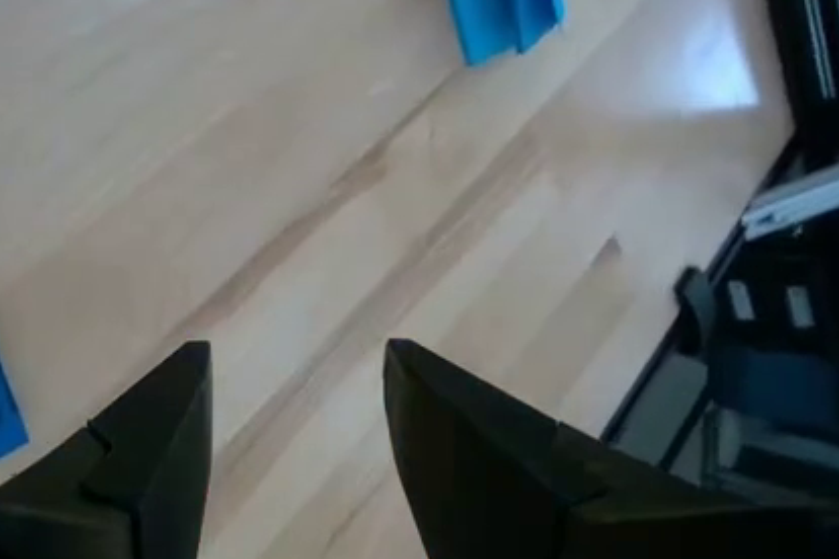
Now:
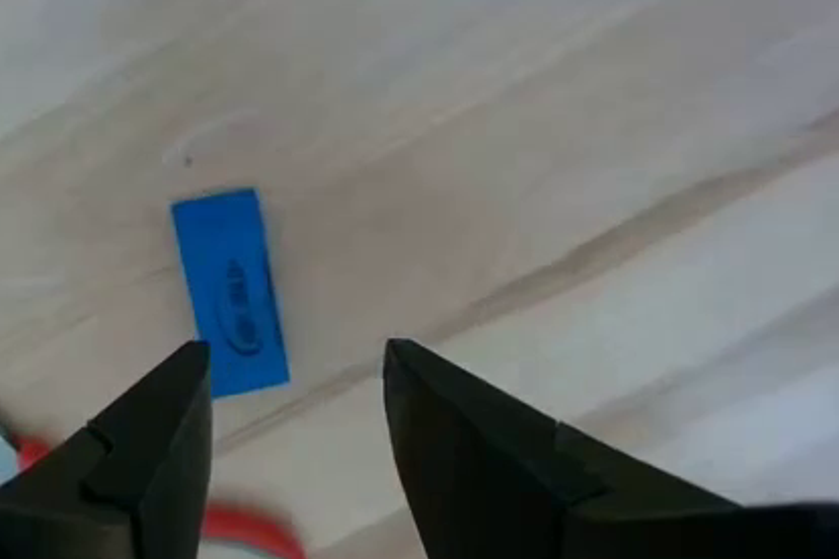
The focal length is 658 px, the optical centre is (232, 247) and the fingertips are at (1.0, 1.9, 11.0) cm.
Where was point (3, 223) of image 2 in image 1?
out of view
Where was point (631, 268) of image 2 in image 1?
[258, 295]
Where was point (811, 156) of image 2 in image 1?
[347, 198]
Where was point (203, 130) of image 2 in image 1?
out of view
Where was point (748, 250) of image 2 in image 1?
[325, 267]
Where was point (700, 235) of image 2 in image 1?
[294, 264]
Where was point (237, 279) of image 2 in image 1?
out of view
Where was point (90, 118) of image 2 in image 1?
out of view
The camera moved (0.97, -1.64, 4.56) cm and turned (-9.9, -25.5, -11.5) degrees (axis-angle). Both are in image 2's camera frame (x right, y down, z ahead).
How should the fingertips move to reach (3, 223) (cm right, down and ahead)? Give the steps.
Same point in image 1: out of view, so can't triangulate
Depth by eye ≈ 15.7 cm
Right of the camera = (x - centre x) · depth / focal length = (3 - 232) · 15.7 / 658 = -5.5 cm
Down from the camera = (y - centre y) · depth / focal length = (223 - 247) · 15.7 / 658 = -0.6 cm
From the fingertips = (right, down, depth) - fingertips = (-5.5, -0.6, 15.7) - (1.0, 1.9, 11.0) = (-6.5, -2.5, 4.7) cm
Between the fingers? no
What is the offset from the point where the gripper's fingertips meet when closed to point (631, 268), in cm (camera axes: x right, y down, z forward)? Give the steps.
Same point in image 1: (258, 295)
Lens distortion: small
With the camera's turn undone = (258, 295) rotated by (9.9, 25.5, 11.5) degrees = (577, 216)
Parallax in x = 577 - 631 = -54 px
Pixels from centre = 577 - 232 = 345 px
Depth = (focal length · move right - pixels from centre · move ahead) / parallax = (658 · 0.97 - 345 · 4.56) / (-54) = (638.26 - 1573.2) / (-54) = -934.94 / (-54) = 17.3 cm
Right of the camera = (x - centre x) · depth / focal length = (631 - 232) · 17.3 / 658 = 10.5 cm
Down from the camera = (y - centre y) · depth / focal length = (268 - 247) · 17.3 / 658 = 0.6 cm
From the fingertips = (right, down, depth) - fingertips = (10.5, 0.6, 17.3) - (1.0, 1.9, 11.0) = (9.5, -1.3, 6.3) cm
Between the fingers? no
